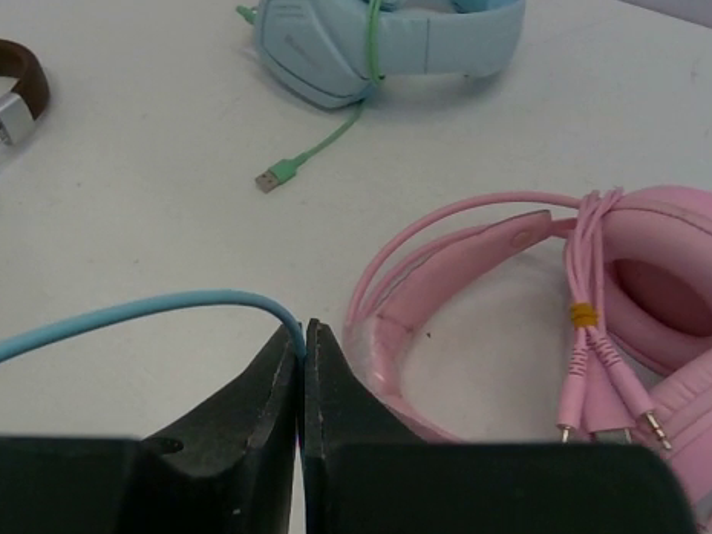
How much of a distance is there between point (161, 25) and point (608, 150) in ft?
1.341

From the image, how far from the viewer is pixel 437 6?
53.7 centimetres

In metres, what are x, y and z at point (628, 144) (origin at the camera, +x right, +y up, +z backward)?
(0.193, 0.087, -0.432)

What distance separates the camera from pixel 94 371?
0.340 m

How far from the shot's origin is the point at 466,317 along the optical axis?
13.88 inches

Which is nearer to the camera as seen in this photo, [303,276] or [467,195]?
[303,276]

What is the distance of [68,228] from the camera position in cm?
40.7

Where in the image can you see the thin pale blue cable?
[69, 332]

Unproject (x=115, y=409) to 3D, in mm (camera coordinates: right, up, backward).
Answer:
(-134, -79, -326)

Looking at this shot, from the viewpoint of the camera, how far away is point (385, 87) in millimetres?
482

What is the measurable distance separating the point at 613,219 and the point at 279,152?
0.813 feet

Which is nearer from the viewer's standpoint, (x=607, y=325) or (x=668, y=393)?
(x=668, y=393)

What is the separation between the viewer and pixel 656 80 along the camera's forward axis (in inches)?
18.61

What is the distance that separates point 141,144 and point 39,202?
0.087 meters

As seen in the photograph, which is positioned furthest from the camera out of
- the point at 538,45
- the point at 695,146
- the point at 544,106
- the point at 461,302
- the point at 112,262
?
the point at 538,45

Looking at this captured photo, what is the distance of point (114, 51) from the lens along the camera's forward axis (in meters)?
0.533

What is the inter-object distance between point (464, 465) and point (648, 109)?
1.594 ft

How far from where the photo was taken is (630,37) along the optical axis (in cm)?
50.7
